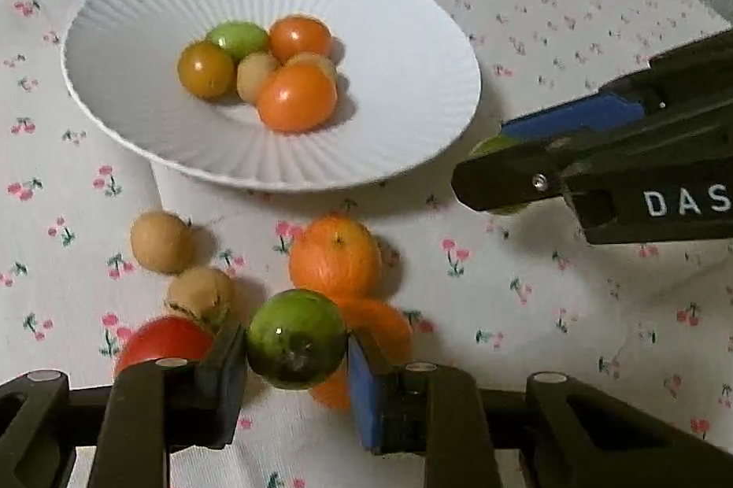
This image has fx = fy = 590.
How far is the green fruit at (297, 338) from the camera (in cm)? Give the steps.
Actual span ≈ 2.6 cm
Edge pixels: (297, 289), (297, 390)
Span in the image = 390 - 289 = 101 px
Distance from the camera = focal length * actual span / span in the image = 590 * 2.6 / 101 = 15.2 cm
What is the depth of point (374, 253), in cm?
23.1
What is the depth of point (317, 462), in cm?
19.8
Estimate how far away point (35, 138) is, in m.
0.285
